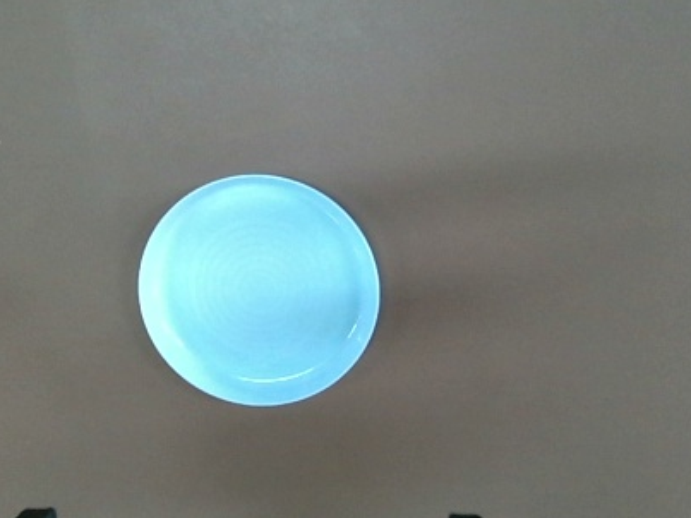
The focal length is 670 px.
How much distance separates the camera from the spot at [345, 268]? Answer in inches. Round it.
around 20 in
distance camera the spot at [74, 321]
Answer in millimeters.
around 527 mm
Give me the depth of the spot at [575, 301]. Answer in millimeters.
around 530 mm
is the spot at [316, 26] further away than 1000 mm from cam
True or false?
false
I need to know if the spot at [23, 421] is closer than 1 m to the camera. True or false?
true
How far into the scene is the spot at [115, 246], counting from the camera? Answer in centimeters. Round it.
around 51 cm
